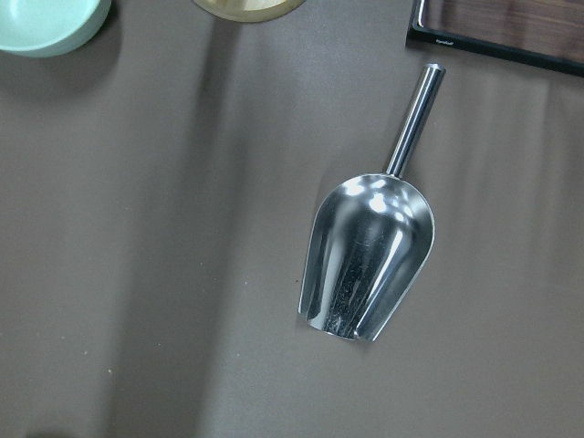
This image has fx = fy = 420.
- sensor-to-point (135,245) distance (centimetres): 37.7
- camera-to-point (281,372) distance (centimetres): 37.5
- distance from point (513,244) to point (341,157) (centimetres): 17.4
- straight-line distance point (135,245) to point (402,318) (centimetres): 24.8
